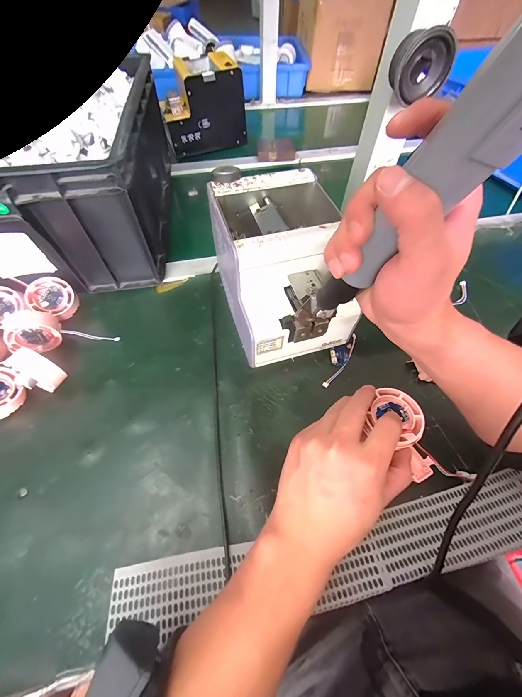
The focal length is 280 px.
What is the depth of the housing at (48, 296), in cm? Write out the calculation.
Opposite edges: (27, 286), (78, 308)
Physical size ≈ 7.7 cm
Apparent size = √((78 − 27)² + (308 − 286)²) = 56 px
Depth = focal length × physical size / apparent size = 280 × 7.7 / 56 = 38.5 cm
